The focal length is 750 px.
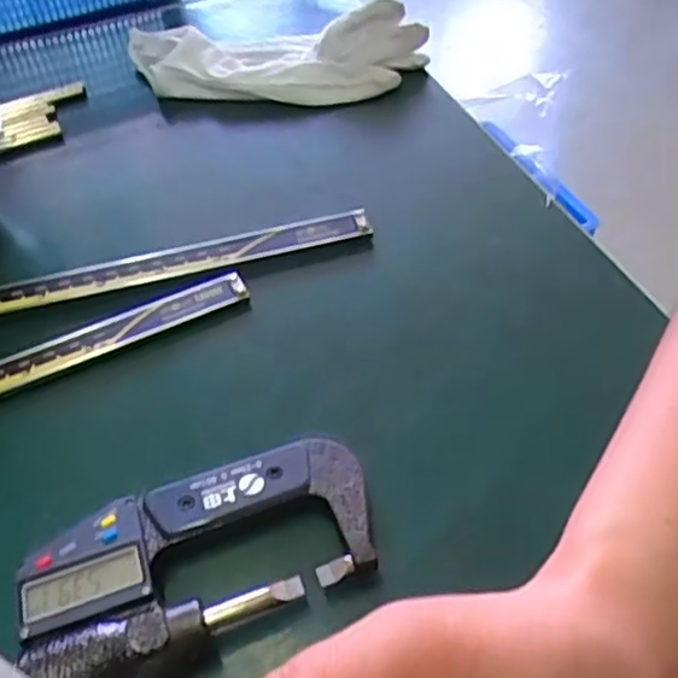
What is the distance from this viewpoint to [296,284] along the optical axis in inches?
12.70

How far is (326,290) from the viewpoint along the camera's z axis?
12.54 inches

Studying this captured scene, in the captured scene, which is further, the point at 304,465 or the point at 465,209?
the point at 465,209

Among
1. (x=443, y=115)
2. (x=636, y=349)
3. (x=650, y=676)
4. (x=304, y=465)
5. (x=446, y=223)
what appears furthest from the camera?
(x=443, y=115)

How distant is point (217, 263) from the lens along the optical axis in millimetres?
327

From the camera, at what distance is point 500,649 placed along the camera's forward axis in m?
0.143

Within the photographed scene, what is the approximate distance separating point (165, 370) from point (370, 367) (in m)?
0.082

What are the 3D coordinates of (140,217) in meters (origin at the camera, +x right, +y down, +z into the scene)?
(-0.109, -0.067, 0.410)

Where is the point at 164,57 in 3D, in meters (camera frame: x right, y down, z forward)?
(-0.098, -0.159, 0.418)

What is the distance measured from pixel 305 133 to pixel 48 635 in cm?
27.5

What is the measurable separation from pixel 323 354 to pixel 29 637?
0.140m

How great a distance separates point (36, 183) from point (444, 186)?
0.221 meters

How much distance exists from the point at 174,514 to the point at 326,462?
0.052 meters

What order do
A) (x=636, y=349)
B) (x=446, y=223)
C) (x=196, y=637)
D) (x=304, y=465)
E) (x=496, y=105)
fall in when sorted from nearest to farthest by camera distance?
(x=196, y=637), (x=304, y=465), (x=636, y=349), (x=446, y=223), (x=496, y=105)

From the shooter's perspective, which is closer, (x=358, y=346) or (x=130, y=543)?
(x=130, y=543)

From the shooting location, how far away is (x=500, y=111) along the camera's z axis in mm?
1031

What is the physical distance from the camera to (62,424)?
0.289m

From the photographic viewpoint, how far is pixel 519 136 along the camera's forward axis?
1.052 metres

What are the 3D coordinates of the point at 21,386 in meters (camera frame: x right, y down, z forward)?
(-0.123, 0.018, 0.292)

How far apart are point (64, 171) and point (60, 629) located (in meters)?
0.268

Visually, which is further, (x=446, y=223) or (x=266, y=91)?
(x=266, y=91)

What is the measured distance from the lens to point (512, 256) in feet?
1.079

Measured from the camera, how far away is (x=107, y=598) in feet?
0.724
